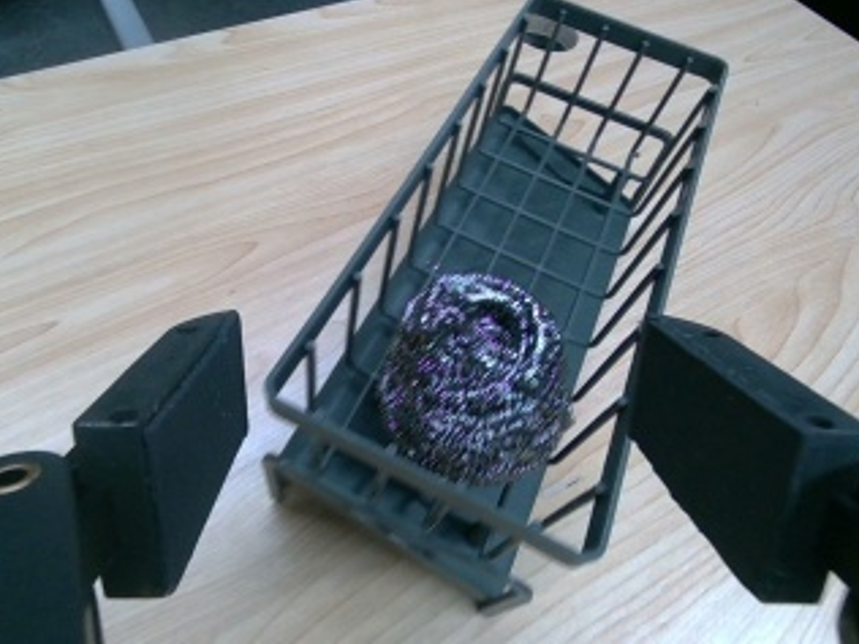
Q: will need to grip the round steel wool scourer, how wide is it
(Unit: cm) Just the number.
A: 5.3
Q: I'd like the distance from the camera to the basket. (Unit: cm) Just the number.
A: 28.6
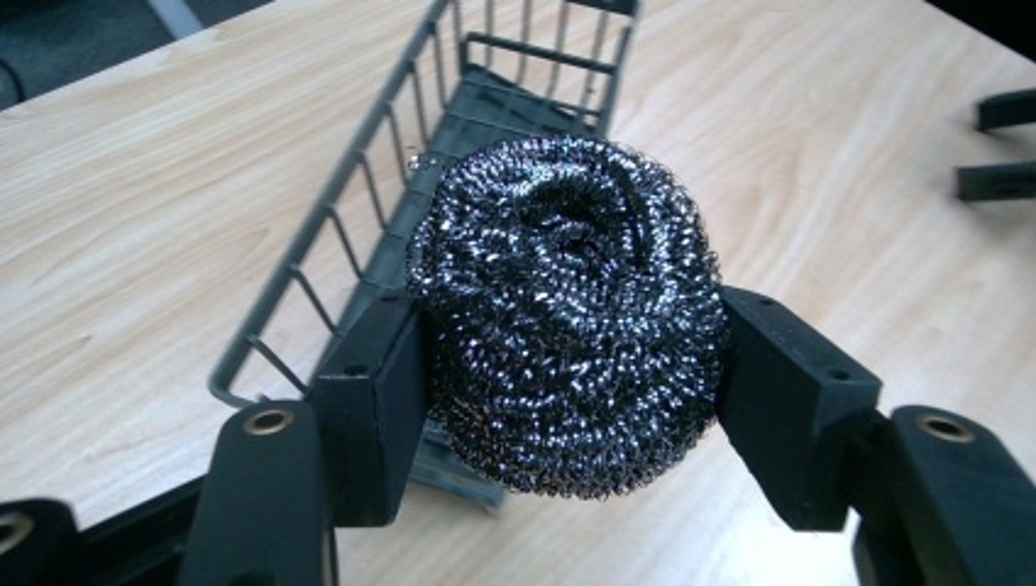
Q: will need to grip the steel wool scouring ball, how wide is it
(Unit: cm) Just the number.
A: 4.7
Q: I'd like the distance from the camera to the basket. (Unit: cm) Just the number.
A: 29.1
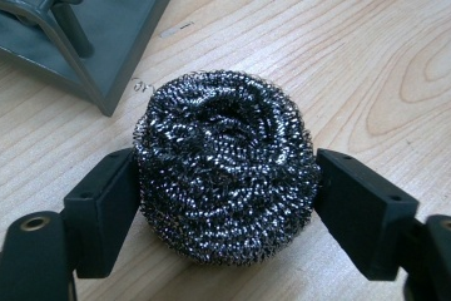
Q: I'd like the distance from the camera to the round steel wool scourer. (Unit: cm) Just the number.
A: 7.3
